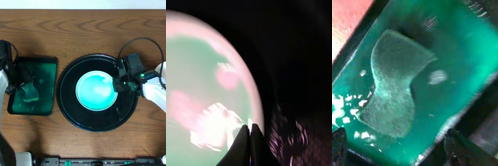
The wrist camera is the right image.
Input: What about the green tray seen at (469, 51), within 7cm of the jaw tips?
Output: No.
